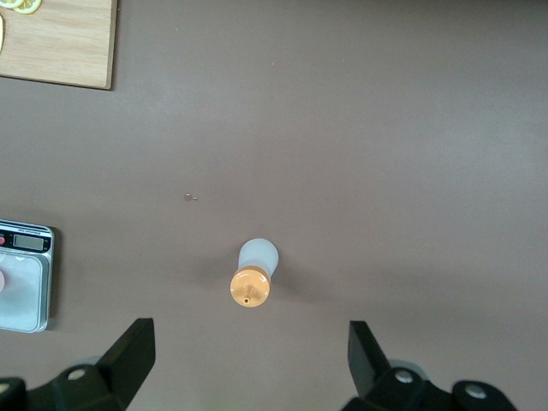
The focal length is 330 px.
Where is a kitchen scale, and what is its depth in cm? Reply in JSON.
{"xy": [26, 243], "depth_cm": 59.7}
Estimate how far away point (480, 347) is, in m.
0.605
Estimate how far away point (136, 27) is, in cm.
56.5
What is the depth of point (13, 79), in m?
0.583
